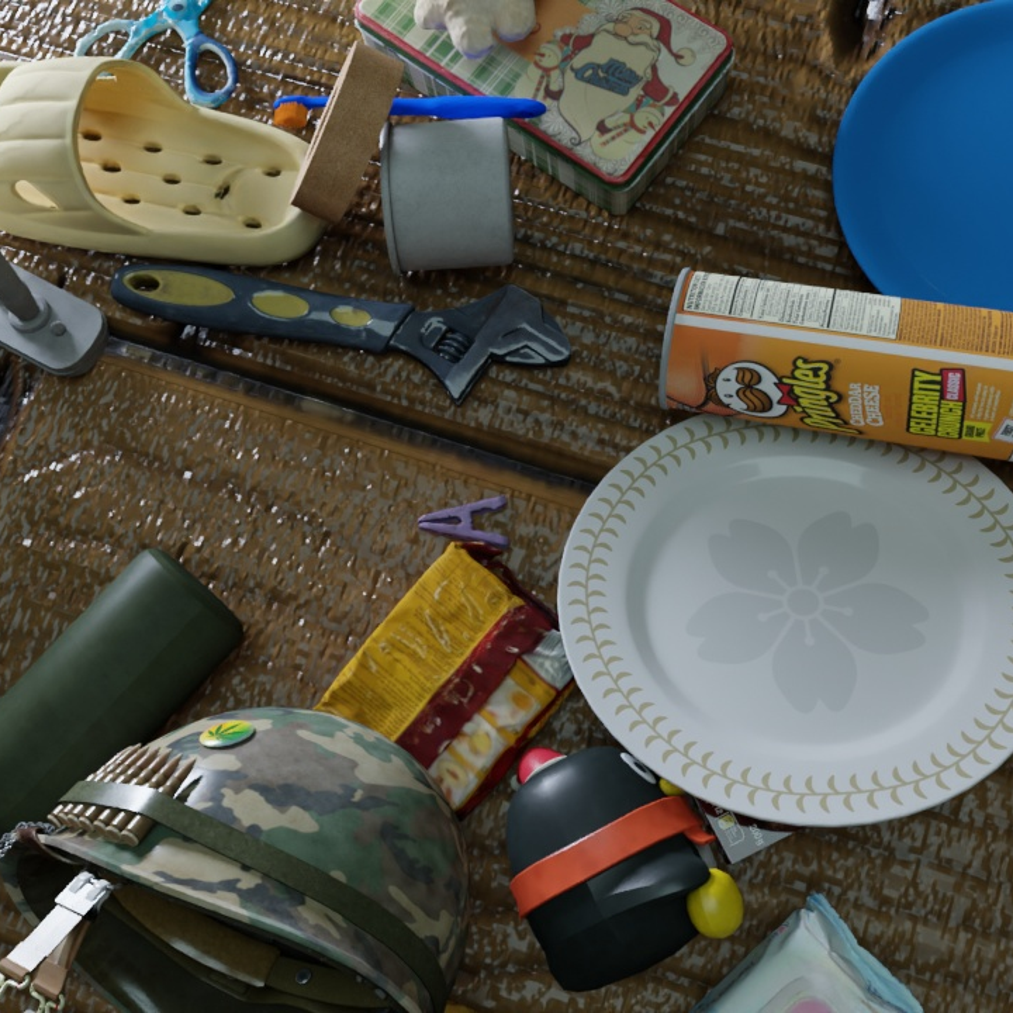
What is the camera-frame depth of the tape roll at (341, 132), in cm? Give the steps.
Edges: (382, 53), (315, 216)
Physical size across the line of sight ≈ 9.6 cm
Size in the image = √((382 − 315)² + (216 − 53)²) = 176 px
Focal length ≈ 1290 px
Distance from the camera = focal length × physical size / size in the image = 1290 × 9.6 / 176 = 70.4 cm
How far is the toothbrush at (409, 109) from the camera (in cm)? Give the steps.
Edges: (274, 111), (545, 111)
Physical size across the line of sight ≈ 15.7 cm
Size in the image = 545 − 274 = 271 px
Distance from the camera = focal length × physical size / size in the image = 1290 × 15.7 / 271 = 74.7 cm
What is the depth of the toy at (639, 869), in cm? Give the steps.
Edges: (526, 760), (618, 982)
Physical size across the line of sight ≈ 11.3 cm
Size in the image = √((618 − 526)² + (982 − 760)²) = 240 px
Distance from the camera = focal length × physical size / size in the image = 1290 × 11.3 / 240 = 60.7 cm
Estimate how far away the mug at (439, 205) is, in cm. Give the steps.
Edges: (447, 120), (447, 269)
Physical size across the line of sight ≈ 8.4 cm
Size in the image = 269 − 120 = 149 px
Distance from the camera = focal length × physical size / size in the image = 1290 × 8.4 / 149 = 72.7 cm
